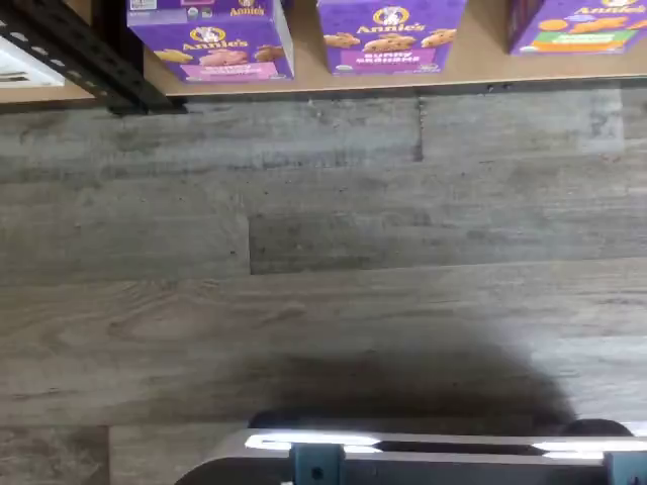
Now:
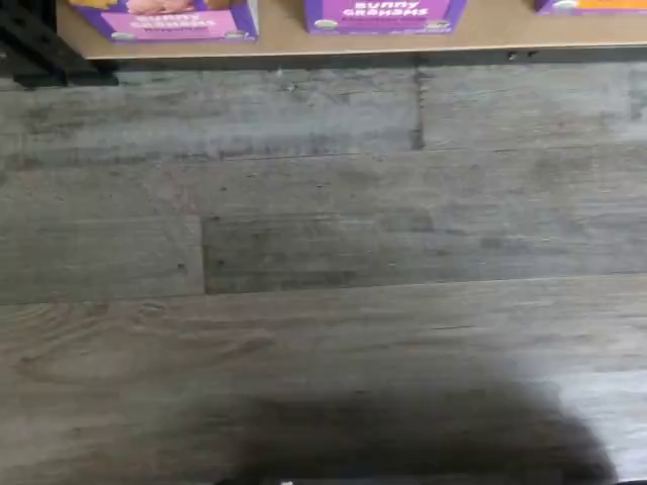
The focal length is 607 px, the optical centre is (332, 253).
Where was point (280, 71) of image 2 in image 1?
[311, 102]
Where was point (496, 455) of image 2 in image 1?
[479, 403]
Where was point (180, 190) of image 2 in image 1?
[232, 194]
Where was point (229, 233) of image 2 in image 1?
[270, 227]
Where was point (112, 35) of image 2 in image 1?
[186, 79]
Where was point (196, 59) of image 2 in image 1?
[246, 94]
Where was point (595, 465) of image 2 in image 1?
[559, 413]
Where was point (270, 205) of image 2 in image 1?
[301, 205]
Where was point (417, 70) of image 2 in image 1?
[418, 99]
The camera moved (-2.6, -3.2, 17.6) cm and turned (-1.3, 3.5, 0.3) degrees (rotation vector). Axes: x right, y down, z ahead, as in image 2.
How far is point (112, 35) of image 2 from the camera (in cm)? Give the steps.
Match in image 1: (186, 79)
Lens distortion: small
Corrected for the turn = (186, 79) rotated by (1.3, -3.5, -0.3) degrees = (144, 62)
Parallax in x = 144 - 112 = 32 px
Pixels from centre = 144 - 332 = -188 px
Depth = (focal length * move right - pixels from centre * move ahead) / parallax = (607 * (-2.6) - (-188) * 17.6) / 32 = (-1578.2 - (-3308.8)) / 32 = 1730.6 / 32 = 54.1 cm
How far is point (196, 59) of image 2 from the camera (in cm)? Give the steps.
Match in image 1: (246, 94)
Lens distortion: small
Corrected for the turn = (246, 94) rotated by (1.3, -3.5, -0.3) degrees = (206, 78)
Parallax in y = 78 - 59 = 19 px
Pixels from centre = 78 - 253 = -175 px
Depth = (focal length * move down - pixels from centre * move ahead) / parallax = (607 * (-3.2) - (-175) * 17.6) / 19 = (-1942.4 - (-3080)) / 19 = 1137.6 / 19 = 59.9 cm
